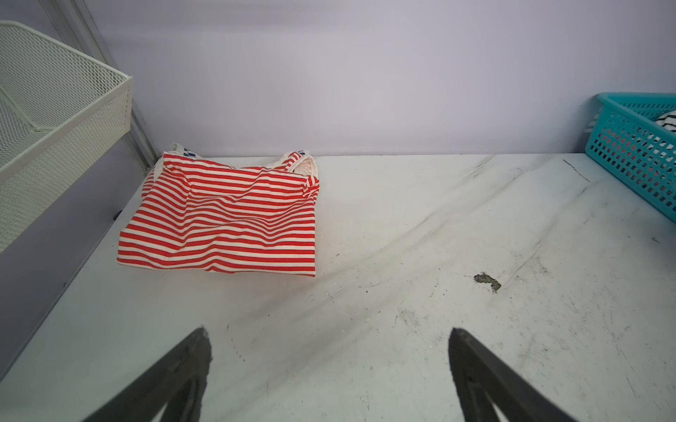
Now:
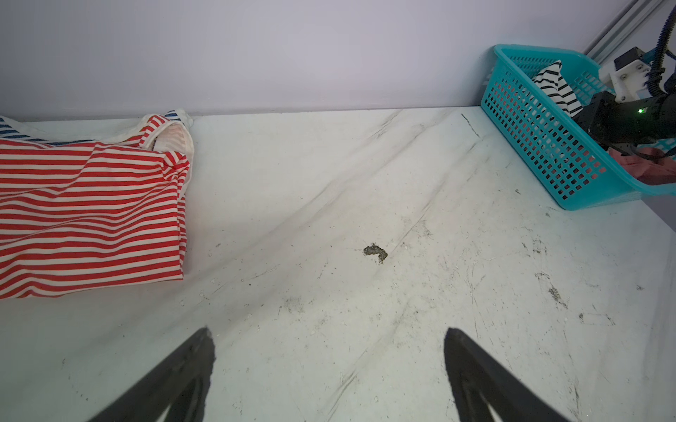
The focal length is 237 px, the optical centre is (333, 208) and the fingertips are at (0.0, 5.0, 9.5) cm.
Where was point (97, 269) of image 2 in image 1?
[262, 255]
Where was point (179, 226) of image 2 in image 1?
[314, 232]
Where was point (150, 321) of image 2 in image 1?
[288, 308]
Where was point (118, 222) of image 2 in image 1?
[272, 224]
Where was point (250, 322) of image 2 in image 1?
[370, 325]
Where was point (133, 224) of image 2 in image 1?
[283, 226]
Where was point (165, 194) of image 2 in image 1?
[305, 206]
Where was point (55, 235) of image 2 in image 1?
[238, 225]
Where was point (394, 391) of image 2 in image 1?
out of view
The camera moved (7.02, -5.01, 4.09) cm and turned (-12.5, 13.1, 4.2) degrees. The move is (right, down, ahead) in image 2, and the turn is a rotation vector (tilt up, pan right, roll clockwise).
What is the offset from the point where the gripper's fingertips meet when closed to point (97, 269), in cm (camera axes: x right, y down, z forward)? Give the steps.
Same point in image 1: (262, 255)
Lens distortion: small
Without the rotation = (262, 255) rotated by (12.5, -13.1, -4.2) degrees = (202, 212)
Disparity in x = 202 − 97 = 105 px
Pixels from centre = 202 − 333 = -131 px
Depth = (focal length × move right − pixels from centre × move ahead) / disparity = (237 × 7.02 − (-131) × 4.09) / 105 = (1663.74 − (-535.79)) / 105 = 2199.53 / 105 = 20.9 cm
Right of the camera ≈ -20.9 cm
Down from the camera ≈ 5.2 cm
Offset = (right, down, depth) − fingertips = (-20.9, 5.2, 20.9) − (0.0, 5.0, 9.5) = (-20.9, 0.2, 11.4) cm
If I closed now, would that point be between the fingertips? no
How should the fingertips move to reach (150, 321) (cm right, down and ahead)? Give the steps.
Same point in image 1: (288, 308)
Lens distortion: small
Without the rotation = (288, 308) rotated by (12.5, -13.1, -4.2) degrees = (239, 261)
Disparity in x = 239 − 150 = 89 px
Pixels from centre = 239 − 333 = -94 px
Depth = (focal length × move right − pixels from centre × move ahead) / disparity = (237 × 7.02 − (-94) × 4.09) / 89 = (1663.74 − (-384.46)) / 89 = 2048.2 / 89 = 23.0 cm
Right of the camera ≈ -17.8 cm
Down from the camera ≈ 10.3 cm
Offset = (right, down, depth) − fingertips = (-17.8, 10.3, 23.0) − (0.0, 5.0, 9.5) = (-17.8, 5.3, 13.5) cm
If I closed now, would that point be between the fingertips? no
